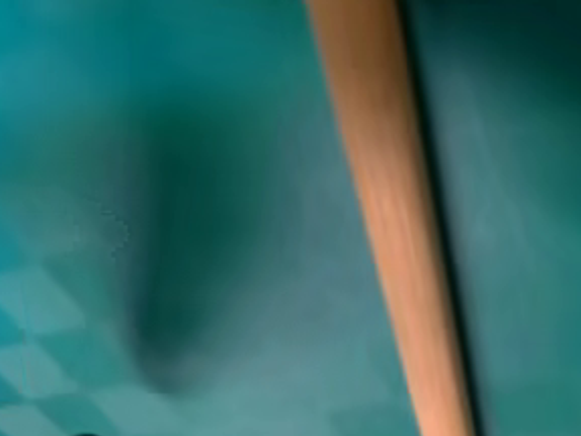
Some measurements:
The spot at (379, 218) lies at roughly 7 centimeters from the camera.
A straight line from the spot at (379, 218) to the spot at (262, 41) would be 2 centimeters long.
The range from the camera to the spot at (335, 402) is 10 centimeters.
